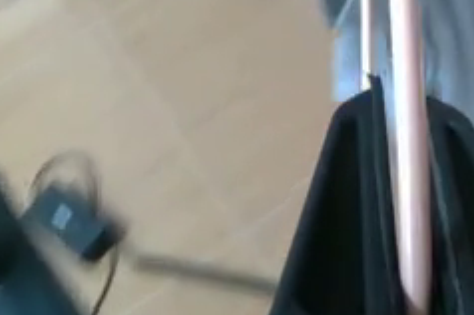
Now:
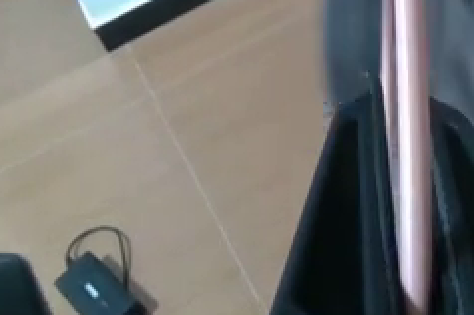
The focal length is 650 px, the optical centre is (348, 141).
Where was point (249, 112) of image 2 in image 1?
[204, 31]
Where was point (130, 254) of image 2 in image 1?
[98, 175]
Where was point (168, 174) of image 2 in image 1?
[127, 98]
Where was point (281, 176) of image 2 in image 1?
[241, 92]
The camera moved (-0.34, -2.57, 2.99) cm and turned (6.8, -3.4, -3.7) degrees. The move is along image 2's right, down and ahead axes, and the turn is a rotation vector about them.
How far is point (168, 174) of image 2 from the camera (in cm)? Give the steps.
In image 1: (127, 98)
Lens distortion: small
Without the rotation = (127, 98) rotated by (-6.8, 3.4, 3.7) degrees = (170, 163)
Shift in y = 163 - 174 = -11 px
Pixels from centre = 163 - 141 = 22 px
Depth = (focal length * move down - pixels from centre * move ahead) / shift = (650 * (-2.57) - 22 * 2.99) / (-11) = (-1670.5 - 65.78) / (-11) = -1736.28 / (-11) = 157.8 cm
